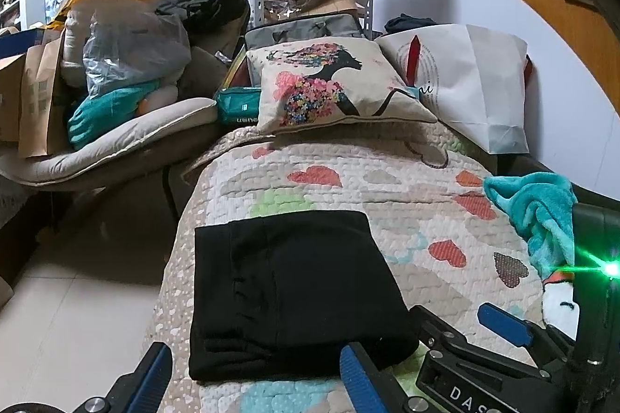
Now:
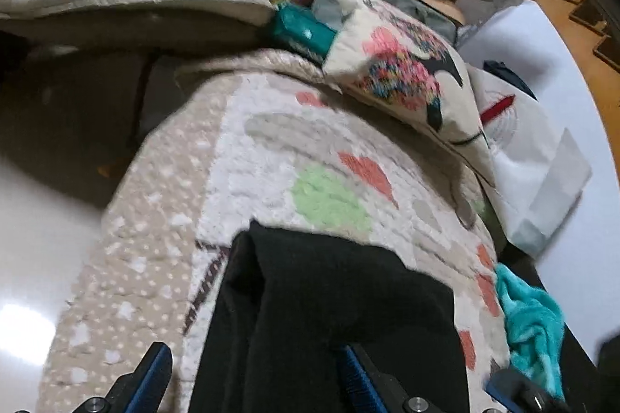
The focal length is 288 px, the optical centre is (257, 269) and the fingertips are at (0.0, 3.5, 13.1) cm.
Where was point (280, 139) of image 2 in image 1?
[243, 188]
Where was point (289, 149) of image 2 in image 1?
[249, 191]
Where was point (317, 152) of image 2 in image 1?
[269, 183]
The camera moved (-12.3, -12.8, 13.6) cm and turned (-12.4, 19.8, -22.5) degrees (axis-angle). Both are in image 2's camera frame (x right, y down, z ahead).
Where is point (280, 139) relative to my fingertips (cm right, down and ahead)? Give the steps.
Same point in image 1: (243, 188)
Lens distortion: small
Corrected for the turn = (243, 188) rotated by (12.4, -19.8, 22.5) degrees = (186, 88)
Parallax in x = 186 - 280 = -94 px
Pixels from centre = 186 - 257 = -71 px
Depth = (focal length × move right - pixels from centre × move ahead) / parallax = (288 × (-12.3) - (-71) × 13.6) / (-94) = (-3542.4 - (-965.6)) / (-94) = -2576.8 / (-94) = 27.4 cm
Right of the camera ≈ 2.4 cm
Down from the camera ≈ -13.3 cm
Offset = (right, down, depth) - fingertips = (2.4, -13.3, 27.4) - (0.0, 3.5, 13.1) = (2.4, -16.8, 14.3) cm
Between the fingers? no
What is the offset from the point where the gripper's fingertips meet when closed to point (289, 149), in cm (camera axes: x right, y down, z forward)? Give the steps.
Same point in image 1: (249, 191)
Lens distortion: small
Corrected for the turn = (249, 191) rotated by (12.4, -19.8, 22.5) degrees = (191, 96)
Parallax in x = 191 - 289 = -98 px
Pixels from centre = 191 - 257 = -66 px
Depth = (focal length × move right - pixels from centre × move ahead) / parallax = (288 × (-12.3) - (-66) × 13.6) / (-98) = (-3542.4 - (-897.6)) / (-98) = -2644.8 / (-98) = 27.0 cm
Right of the camera ≈ 3.2 cm
Down from the camera ≈ -12.1 cm
Offset = (right, down, depth) - fingertips = (3.2, -12.1, 27.0) - (0.0, 3.5, 13.1) = (3.2, -15.6, 13.9) cm
Between the fingers? no
